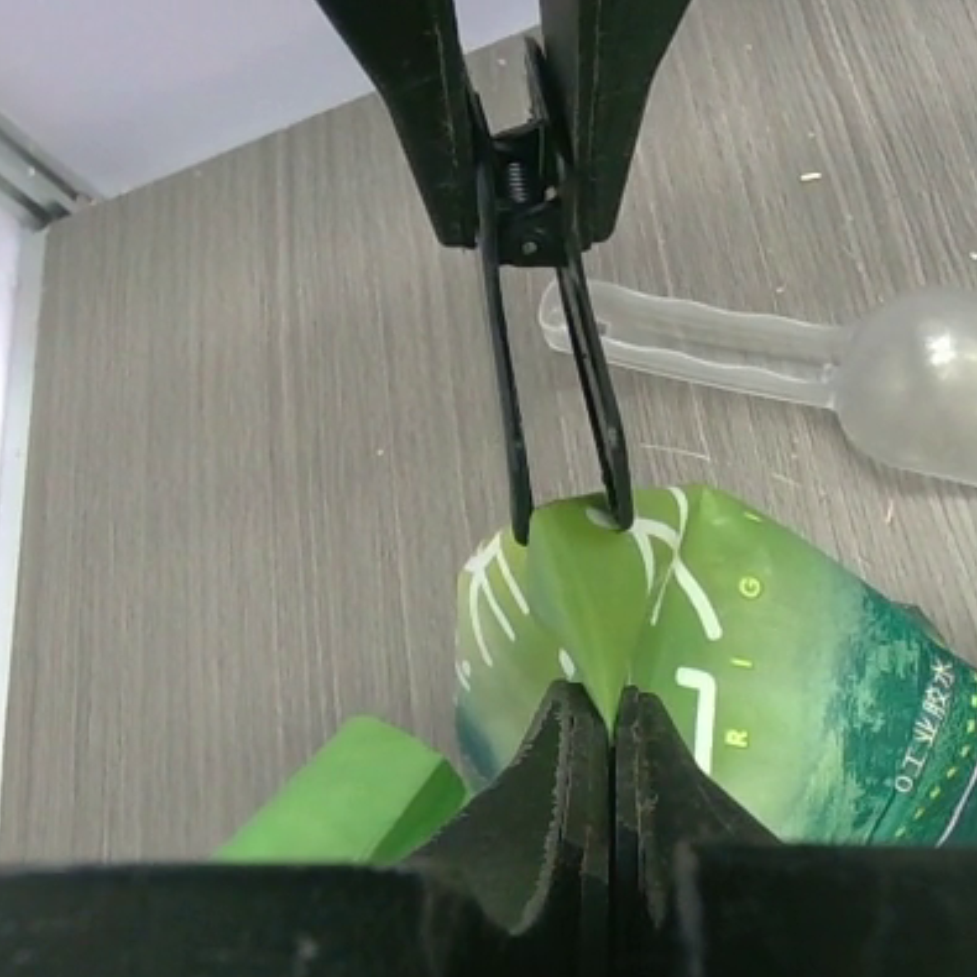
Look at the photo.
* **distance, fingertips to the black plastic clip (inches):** 3.1
